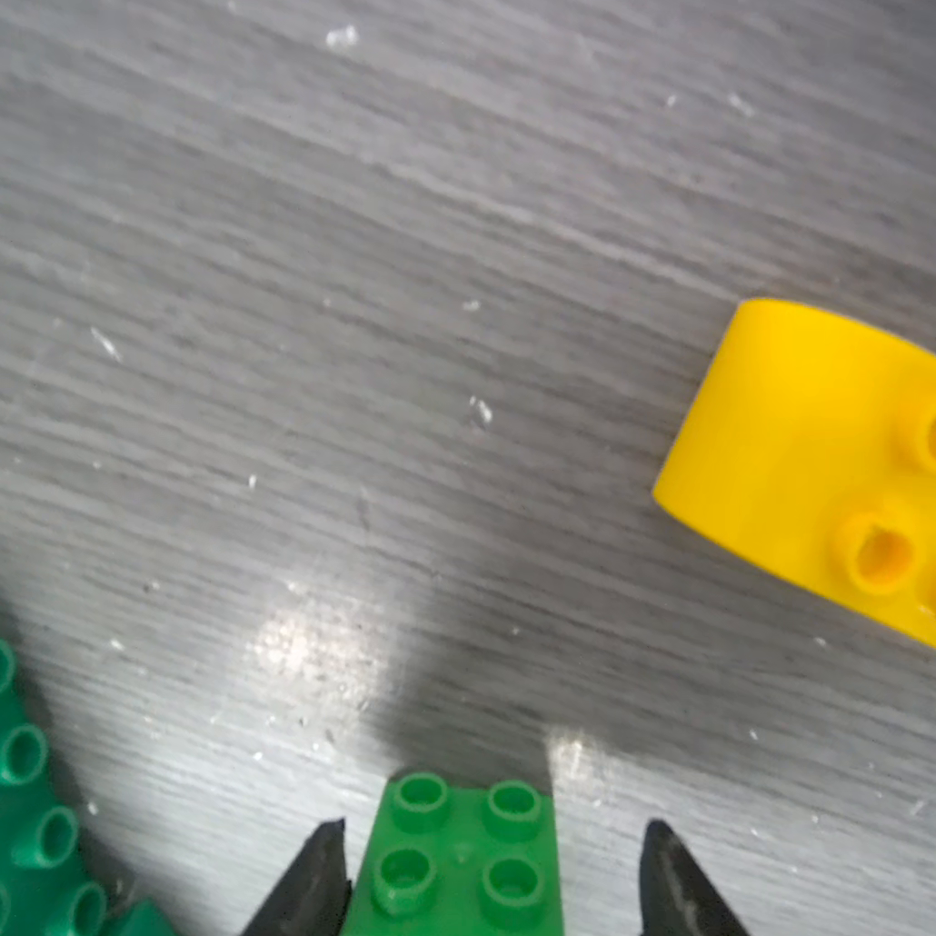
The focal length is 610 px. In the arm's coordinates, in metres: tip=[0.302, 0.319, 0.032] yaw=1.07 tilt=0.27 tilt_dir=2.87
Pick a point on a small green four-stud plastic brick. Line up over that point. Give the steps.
Small green four-stud plastic brick: pixel (459, 894)
Spot straight below the gripper: (509, 850)
Gap right in the picture ~ -0.006 m
Gap up in the picture ~ 0.000 m
Picture right, in the arm's axes = (cos(yaw), sin(yaw)) = (cos(1.07), sin(1.07)) = (0.480, 0.877)
Picture up, in the arm's axes = (-sin(yaw), cos(yaw)) = (-0.877, 0.480)
Move = gap right * picture right + gap up * picture up = -0.006 * (0.480, 0.877) + 0.000 * (-0.877, 0.480) = (-0.003, -0.005) m
New position = tip + move = (0.302, 0.319) + (-0.003, -0.005) = (0.299, 0.314) m
Distance to move = sqrt((-0.003)**2 + (-0.005)**2) = 0.006 m
Lined up before moving (within 0.02 m)? 0.006 < 0.02, so yes
